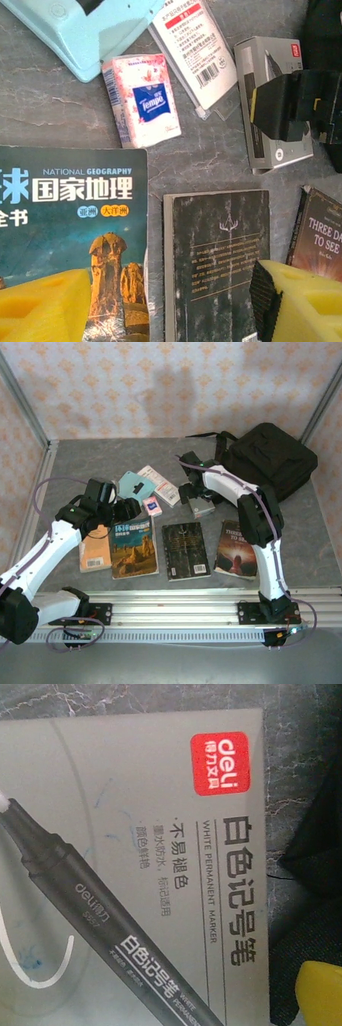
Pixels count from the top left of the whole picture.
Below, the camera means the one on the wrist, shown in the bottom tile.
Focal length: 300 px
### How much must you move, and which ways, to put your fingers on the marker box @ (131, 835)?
0.5 centimetres left, 4.6 centimetres up and 0.2 centimetres forward

